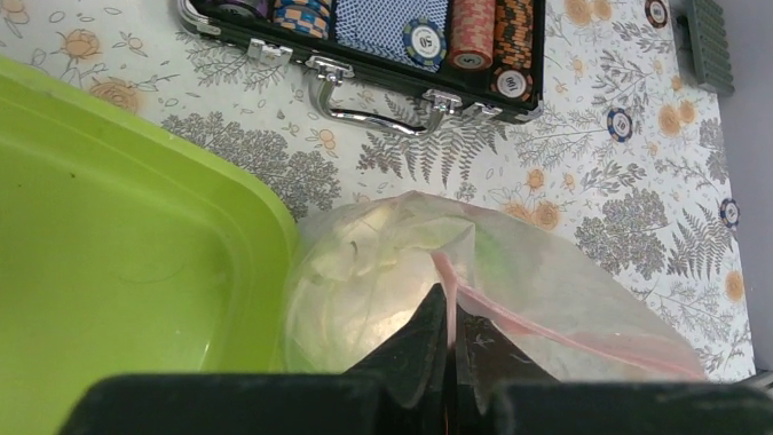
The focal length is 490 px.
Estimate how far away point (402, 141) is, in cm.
42.5
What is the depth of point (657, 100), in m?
0.604
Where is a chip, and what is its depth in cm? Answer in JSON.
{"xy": [425, 42], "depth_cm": 41.1}
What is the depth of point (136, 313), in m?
0.316
